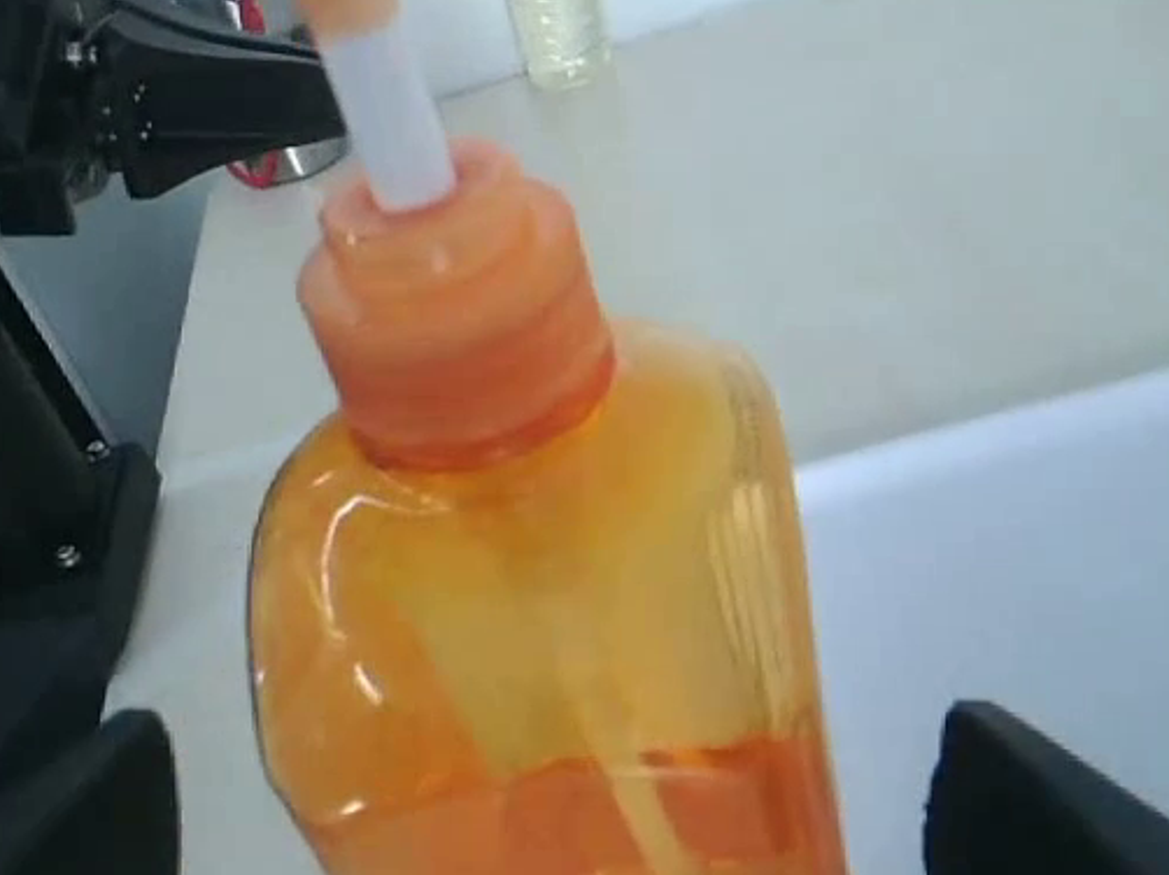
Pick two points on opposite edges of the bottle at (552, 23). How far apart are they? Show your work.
Actual span ~ 6.1 cm
Edges: (515, 31), (602, 13)
Span in pixels = sqrt((602 - 515)**2 + (31 - 13)**2) = 89 px
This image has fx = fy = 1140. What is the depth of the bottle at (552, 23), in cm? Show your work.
Distance = focal length * actual span / span in pixels = 1140 * 6.1 / 89 = 78.1 cm
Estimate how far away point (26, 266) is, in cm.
84.2
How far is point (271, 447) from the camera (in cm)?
53.8
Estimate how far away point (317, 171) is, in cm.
78.6
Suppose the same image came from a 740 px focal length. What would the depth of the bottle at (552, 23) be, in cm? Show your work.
Distance = focal length * actual span / span in pixels = 740 * 6.1 / 89 = 50.7 cm
